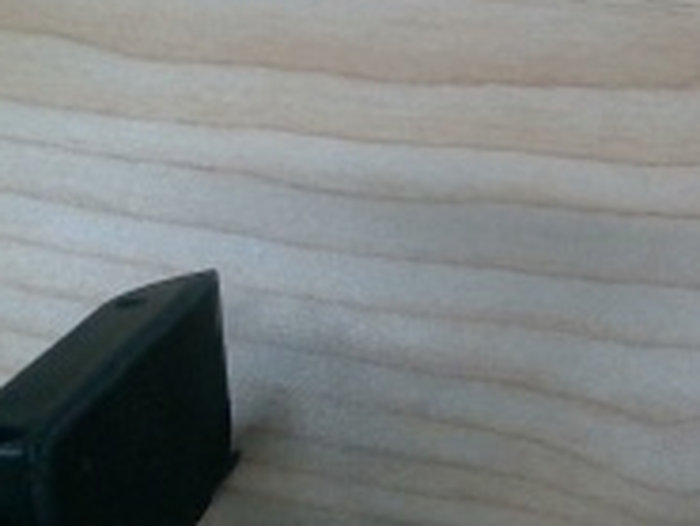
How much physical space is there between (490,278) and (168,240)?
0.045m

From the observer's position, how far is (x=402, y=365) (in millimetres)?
106

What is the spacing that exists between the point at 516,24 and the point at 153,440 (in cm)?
8.8

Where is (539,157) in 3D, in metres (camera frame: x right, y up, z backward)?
(0.028, 0.016, -0.118)

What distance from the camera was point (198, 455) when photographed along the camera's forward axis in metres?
0.086

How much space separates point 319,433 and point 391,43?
0.064 meters

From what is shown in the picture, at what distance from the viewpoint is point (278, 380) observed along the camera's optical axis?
4.23 inches

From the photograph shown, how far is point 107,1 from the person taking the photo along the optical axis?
0.476 feet

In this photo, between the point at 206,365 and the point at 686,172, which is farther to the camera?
the point at 686,172

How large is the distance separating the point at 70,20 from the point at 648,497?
0.383 ft

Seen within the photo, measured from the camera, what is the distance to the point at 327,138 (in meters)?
0.125

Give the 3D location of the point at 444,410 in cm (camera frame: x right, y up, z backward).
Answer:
(1.2, -1.8, -10.2)

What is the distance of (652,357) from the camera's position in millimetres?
101

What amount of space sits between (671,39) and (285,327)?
0.246 feet

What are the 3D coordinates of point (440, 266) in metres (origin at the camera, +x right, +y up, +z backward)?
(0.013, -0.001, -0.112)

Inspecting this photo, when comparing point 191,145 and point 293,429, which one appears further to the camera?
point 191,145

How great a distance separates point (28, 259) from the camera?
0.122 metres

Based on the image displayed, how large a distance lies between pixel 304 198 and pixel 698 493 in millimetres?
66

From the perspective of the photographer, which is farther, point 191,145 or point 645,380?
point 191,145

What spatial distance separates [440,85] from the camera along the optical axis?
0.127 metres

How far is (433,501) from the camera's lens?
0.097m
